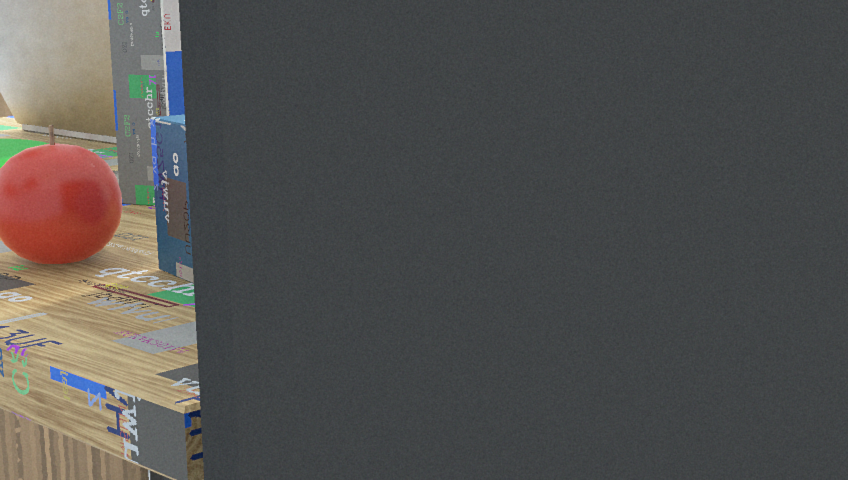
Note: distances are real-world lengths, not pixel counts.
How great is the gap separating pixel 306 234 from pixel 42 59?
79.3 cm

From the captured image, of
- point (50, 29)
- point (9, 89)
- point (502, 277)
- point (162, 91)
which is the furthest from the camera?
point (9, 89)

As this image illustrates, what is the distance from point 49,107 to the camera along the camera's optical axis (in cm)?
126.4

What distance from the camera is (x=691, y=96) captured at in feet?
2.07

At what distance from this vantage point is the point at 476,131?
54.1cm

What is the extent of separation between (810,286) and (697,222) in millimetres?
104

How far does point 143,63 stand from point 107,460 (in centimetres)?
178.8

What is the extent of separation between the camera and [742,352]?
683 mm

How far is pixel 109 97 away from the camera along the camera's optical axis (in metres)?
1.18

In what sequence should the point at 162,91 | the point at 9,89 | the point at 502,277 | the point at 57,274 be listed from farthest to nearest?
the point at 9,89 > the point at 162,91 > the point at 57,274 > the point at 502,277

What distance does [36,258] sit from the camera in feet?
2.45

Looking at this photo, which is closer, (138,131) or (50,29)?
(138,131)

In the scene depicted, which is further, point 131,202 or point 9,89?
point 9,89

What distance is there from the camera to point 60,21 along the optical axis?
1.16 metres

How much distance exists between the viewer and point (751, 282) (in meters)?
0.68

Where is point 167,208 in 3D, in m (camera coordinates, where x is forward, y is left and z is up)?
(0.724, 0.125, 0.015)

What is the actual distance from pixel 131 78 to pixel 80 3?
9.31 inches

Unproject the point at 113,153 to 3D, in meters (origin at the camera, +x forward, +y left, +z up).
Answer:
(1.170, 0.244, 0.068)

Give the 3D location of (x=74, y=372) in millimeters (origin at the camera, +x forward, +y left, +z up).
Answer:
(572, 134, -51)

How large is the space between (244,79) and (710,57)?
249mm

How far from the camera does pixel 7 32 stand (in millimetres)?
1234

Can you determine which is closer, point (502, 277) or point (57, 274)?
point (502, 277)

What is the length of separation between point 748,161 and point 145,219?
379 millimetres
